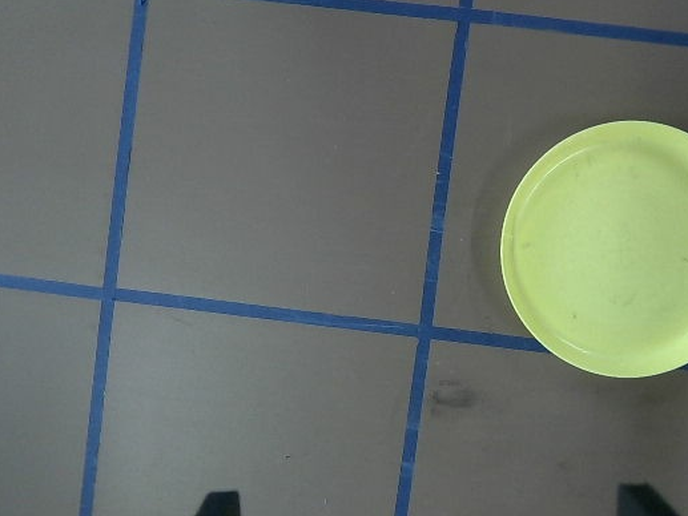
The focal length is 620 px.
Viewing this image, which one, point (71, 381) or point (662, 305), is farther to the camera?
point (71, 381)

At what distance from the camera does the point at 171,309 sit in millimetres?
479

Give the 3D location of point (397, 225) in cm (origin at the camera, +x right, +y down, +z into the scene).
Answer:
(4.0, -2.4, 46.2)

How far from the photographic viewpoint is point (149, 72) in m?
0.48

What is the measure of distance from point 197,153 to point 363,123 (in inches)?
5.03

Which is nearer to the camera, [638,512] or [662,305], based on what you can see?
[638,512]

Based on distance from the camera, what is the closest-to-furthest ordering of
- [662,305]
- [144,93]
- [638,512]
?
[638,512], [662,305], [144,93]

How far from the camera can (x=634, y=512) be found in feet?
0.43

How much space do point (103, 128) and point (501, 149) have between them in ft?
0.99

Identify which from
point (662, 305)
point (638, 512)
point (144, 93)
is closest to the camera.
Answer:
point (638, 512)

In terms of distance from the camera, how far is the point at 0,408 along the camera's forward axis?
0.49 metres

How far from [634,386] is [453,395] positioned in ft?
0.45

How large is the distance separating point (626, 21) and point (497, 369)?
27.4 cm

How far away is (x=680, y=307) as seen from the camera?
1.451ft

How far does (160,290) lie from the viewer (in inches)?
18.86

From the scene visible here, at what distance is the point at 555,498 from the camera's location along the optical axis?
0.46 meters

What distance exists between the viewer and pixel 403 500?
1.531 ft

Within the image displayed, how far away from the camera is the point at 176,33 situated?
473mm

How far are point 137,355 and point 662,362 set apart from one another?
1.290ft

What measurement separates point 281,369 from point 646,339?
10.81 inches

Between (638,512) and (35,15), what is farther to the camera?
(35,15)

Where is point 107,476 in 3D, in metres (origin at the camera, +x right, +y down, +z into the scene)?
(-0.184, 0.171, 0.486)

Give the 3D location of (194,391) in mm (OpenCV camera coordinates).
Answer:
(-114, 103, 479)
